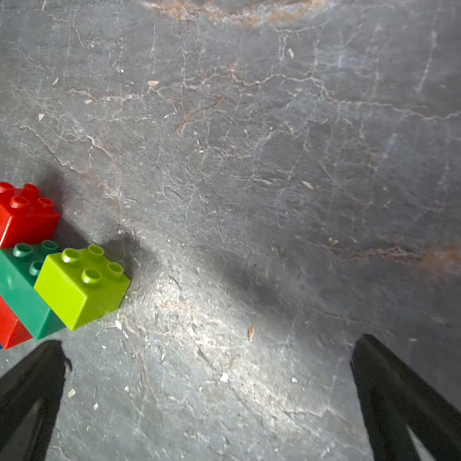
the dark green bar at pixel (9, 273) left or right of hand	left
axial distance tip to the dark green bar at pixel (9, 273)	6.1 cm
